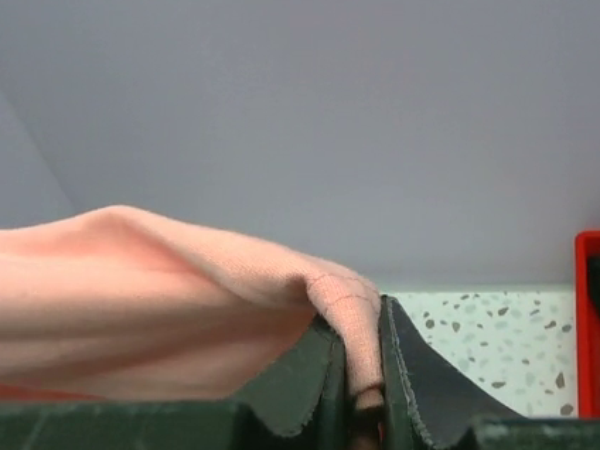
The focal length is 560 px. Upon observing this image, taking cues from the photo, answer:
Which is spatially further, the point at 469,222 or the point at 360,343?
the point at 469,222

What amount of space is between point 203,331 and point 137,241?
0.029 meters

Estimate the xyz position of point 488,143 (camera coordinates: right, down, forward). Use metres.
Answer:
(0.257, -0.111, 0.737)

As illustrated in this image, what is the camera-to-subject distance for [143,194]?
1.027 metres

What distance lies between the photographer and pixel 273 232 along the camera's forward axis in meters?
0.974

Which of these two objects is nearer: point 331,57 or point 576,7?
point 576,7

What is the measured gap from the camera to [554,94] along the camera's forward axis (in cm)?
66.7

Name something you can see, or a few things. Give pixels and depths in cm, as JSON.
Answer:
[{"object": "pink cloth", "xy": [361, 316], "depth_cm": 11.7}]

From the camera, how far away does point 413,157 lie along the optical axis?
2.598 feet

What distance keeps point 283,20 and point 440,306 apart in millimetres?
476

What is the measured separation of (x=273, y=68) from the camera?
0.783 m

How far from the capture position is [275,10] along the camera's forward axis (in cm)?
73.0

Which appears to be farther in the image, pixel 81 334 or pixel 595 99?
pixel 595 99

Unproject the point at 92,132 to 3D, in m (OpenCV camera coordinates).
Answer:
(-0.341, -0.153, 0.974)

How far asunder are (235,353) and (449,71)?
2.051 feet

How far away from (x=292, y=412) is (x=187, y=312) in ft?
0.257

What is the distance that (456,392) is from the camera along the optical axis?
0.261 ft

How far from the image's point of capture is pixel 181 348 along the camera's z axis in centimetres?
15.2
